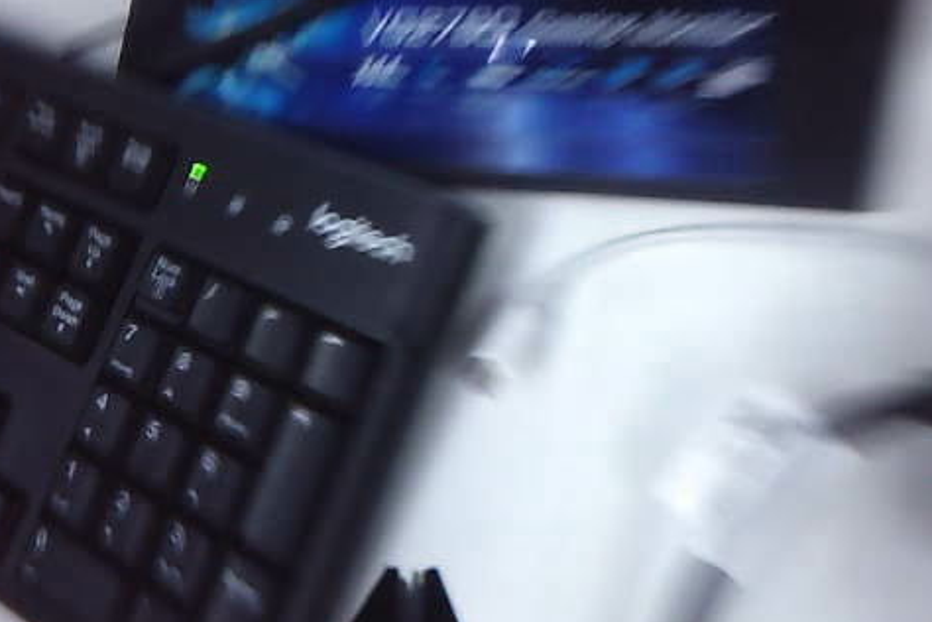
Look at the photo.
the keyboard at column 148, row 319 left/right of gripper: left
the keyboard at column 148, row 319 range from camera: 23.7 cm
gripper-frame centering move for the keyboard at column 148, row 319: 8.5 cm to the left / 6.1 cm down
